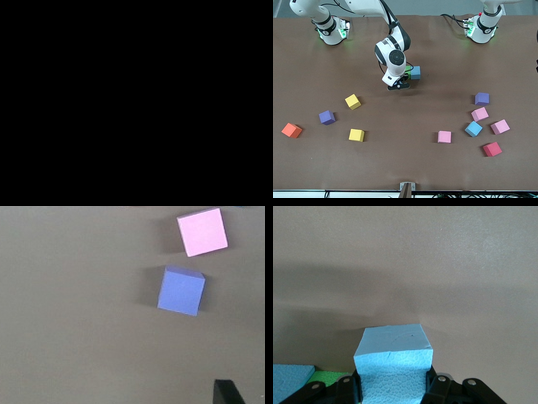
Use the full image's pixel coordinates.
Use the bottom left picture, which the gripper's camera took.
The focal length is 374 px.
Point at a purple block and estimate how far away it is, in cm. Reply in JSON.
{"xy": [182, 290], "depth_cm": 57.2}
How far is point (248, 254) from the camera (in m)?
0.615
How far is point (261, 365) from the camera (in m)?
0.642
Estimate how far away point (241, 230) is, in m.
0.610
